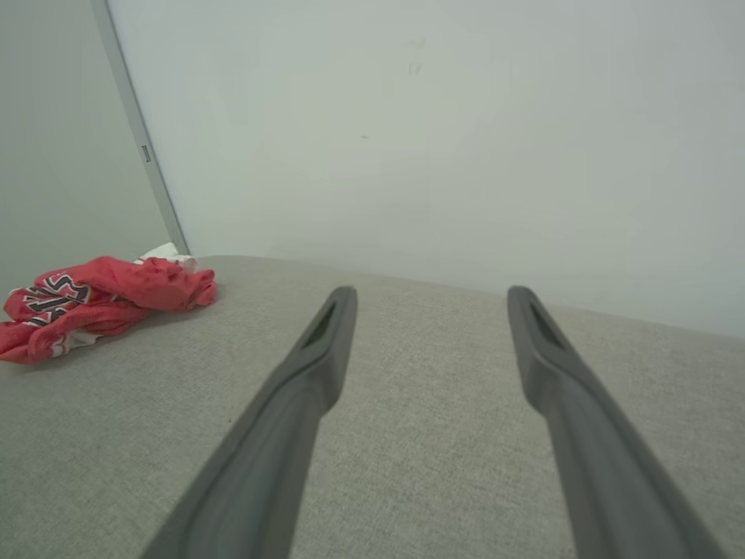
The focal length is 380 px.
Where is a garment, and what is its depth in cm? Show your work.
Location: (86, 300)
Edge pixels: (81, 265), (105, 334)
Apparent span = √((105 − 81)² + (334 − 265)²) = 73 px
True span ≈ 7.2 cm
Depth = focal length × true span / apparent span = 380 × 7.2 / 73 = 37.5 cm
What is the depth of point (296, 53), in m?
0.604
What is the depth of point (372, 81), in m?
0.565
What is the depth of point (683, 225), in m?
0.455
